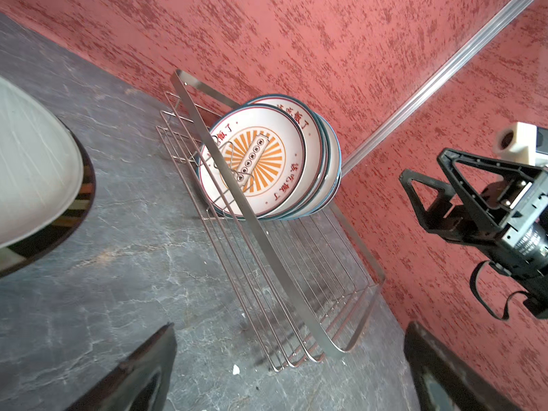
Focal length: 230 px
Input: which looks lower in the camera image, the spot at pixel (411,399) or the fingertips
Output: The spot at pixel (411,399) is lower in the camera image.
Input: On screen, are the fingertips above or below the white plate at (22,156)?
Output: The fingertips appear below the white plate at (22,156) in the picture.
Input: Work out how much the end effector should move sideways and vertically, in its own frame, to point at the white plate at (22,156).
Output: The in-plane displacement from the gripper axis to the white plate at (22,156) amounts to 23.4 cm left and 3.2 cm up.
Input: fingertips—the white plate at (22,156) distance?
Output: Measured at the fingertips, my distance to the white plate at (22,156) is 27.5 cm.
